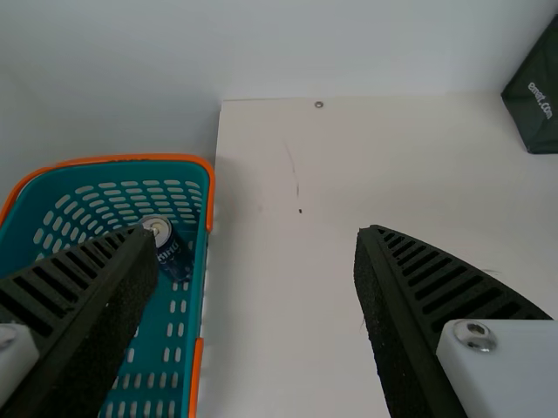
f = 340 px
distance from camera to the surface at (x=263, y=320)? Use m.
0.413 m

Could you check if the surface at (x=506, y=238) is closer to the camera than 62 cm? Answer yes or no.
yes

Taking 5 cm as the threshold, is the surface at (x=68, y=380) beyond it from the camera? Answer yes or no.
yes

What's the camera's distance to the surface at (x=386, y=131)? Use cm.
54.5 cm

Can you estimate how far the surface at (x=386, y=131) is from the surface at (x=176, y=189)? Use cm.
34.6 cm

